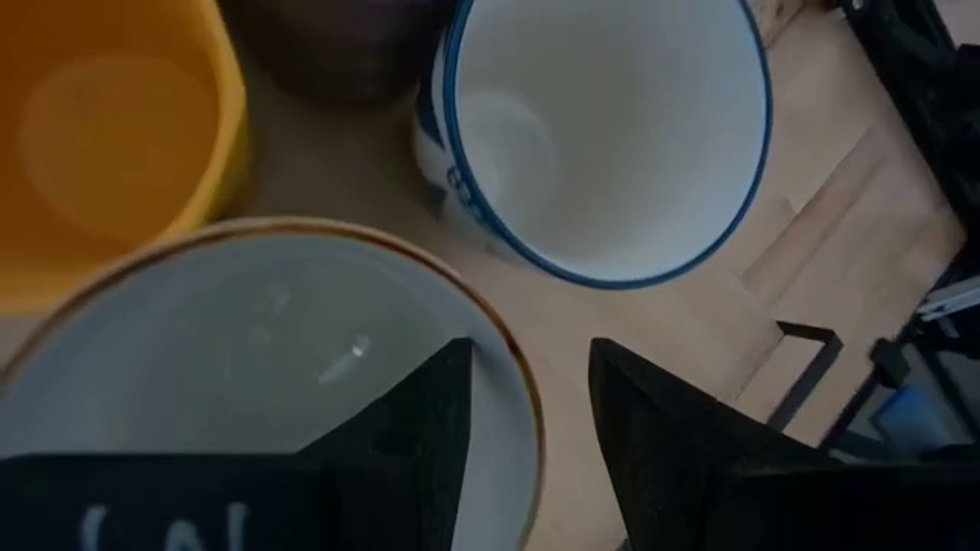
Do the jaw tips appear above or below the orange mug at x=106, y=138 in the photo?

below

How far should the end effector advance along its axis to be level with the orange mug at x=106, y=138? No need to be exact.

7 centimeters

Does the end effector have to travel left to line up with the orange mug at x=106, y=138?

yes

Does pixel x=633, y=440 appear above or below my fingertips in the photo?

below

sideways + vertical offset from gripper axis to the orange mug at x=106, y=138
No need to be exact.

left: 14 centimeters, up: 4 centimeters

